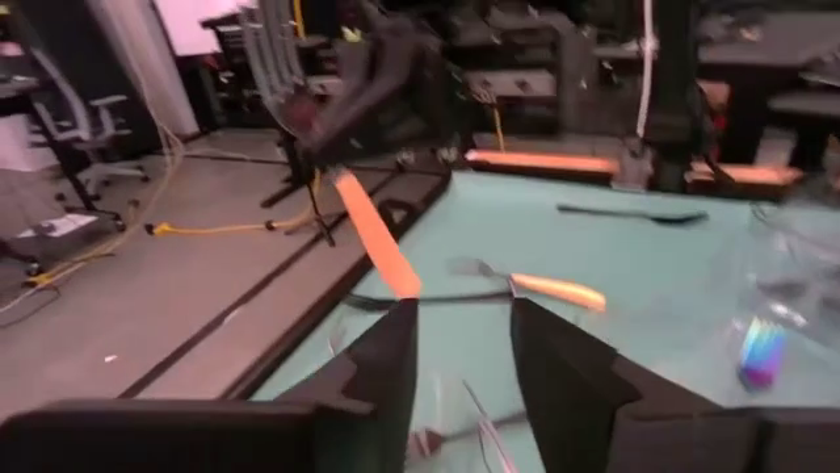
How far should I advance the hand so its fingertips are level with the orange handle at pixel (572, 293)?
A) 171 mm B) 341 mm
B)
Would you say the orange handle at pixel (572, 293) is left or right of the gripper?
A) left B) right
B)
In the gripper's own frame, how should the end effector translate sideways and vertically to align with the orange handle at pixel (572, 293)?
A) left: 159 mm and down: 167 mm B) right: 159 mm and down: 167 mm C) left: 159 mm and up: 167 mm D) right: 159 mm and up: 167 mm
B)
